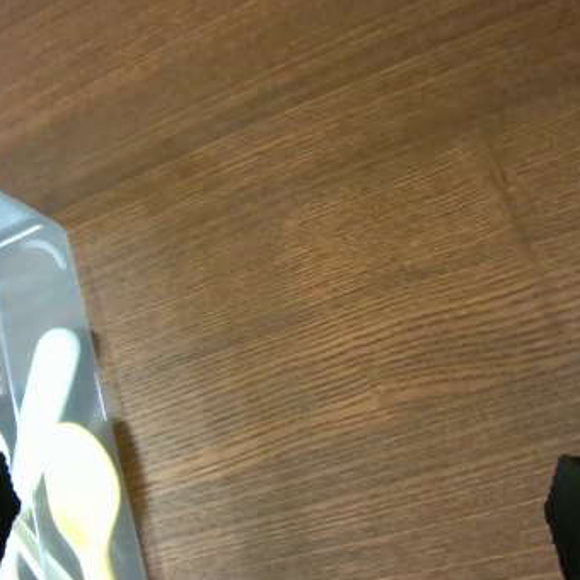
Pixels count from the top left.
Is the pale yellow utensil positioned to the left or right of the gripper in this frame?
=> Pretty sure it's left.
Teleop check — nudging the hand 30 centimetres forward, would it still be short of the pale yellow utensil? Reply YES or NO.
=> NO
